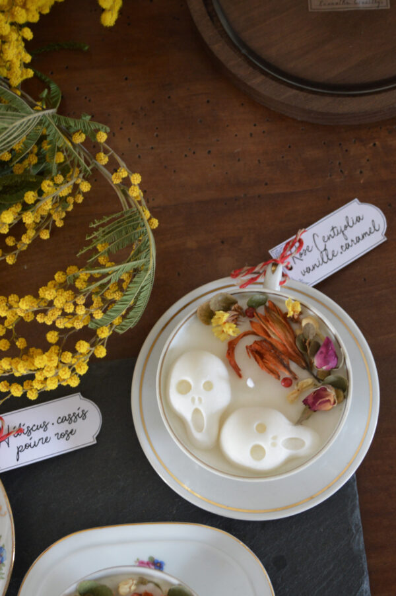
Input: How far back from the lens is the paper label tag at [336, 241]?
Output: 485 millimeters
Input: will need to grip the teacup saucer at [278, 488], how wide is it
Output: 134 millimeters
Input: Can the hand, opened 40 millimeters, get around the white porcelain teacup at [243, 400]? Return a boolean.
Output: False
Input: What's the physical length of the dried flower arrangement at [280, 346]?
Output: 88 millimeters
